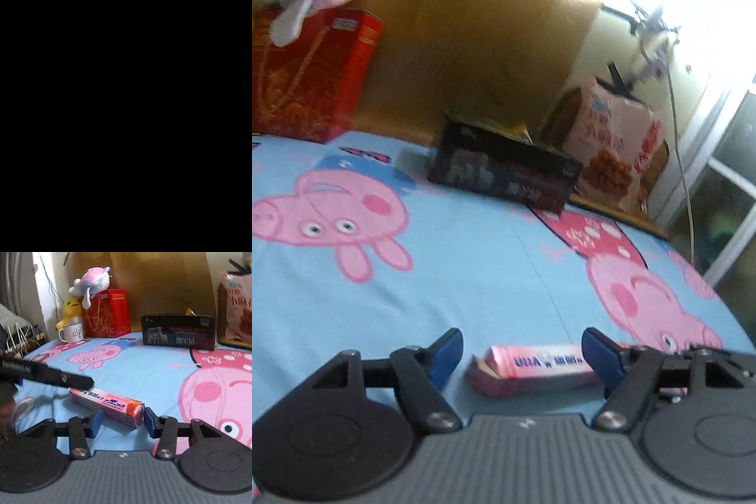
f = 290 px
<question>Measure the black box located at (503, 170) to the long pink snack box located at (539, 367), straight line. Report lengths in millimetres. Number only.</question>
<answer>266</answer>
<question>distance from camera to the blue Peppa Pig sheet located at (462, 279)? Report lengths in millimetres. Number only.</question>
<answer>219</answer>
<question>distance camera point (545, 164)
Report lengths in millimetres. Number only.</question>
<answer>367</answer>
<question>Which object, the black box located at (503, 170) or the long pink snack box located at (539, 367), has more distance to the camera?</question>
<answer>black box</answer>
